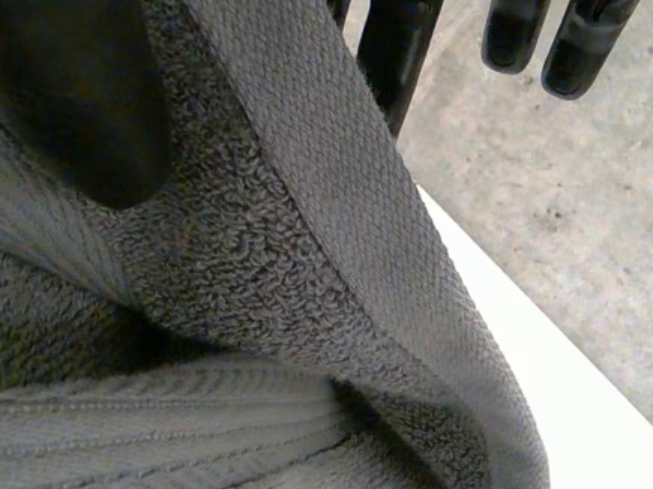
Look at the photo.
Judge whether point [437, 153] lies more than 960 mm away from the camera. Answer yes or no.
no
If I'm looking through this camera, how far away is point [487, 3]? No need to be exact.
Maybe 589 mm.
Which one is less deep in the scene, point [469, 182] or point [626, 413]?
Going with point [626, 413].
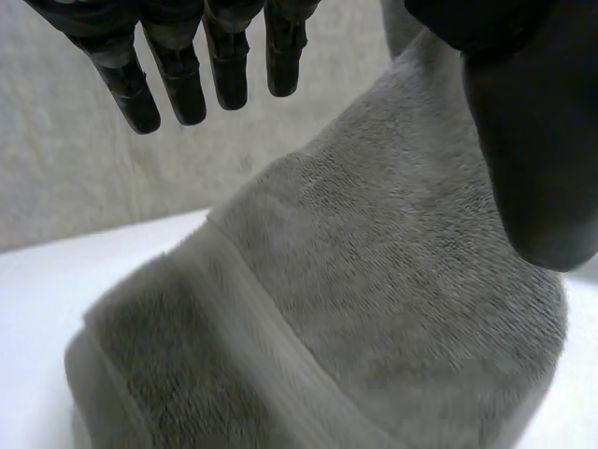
Judge whether point [35, 388] lies more than 94 mm away from the camera. Answer yes or no.
yes
If I'm looking through this camera, how far away is point [32, 132]? No need to be exact.
Maybe 505 mm.
Which one is less deep in the scene, point [228, 111] or point [63, 153]?
Going with point [63, 153].
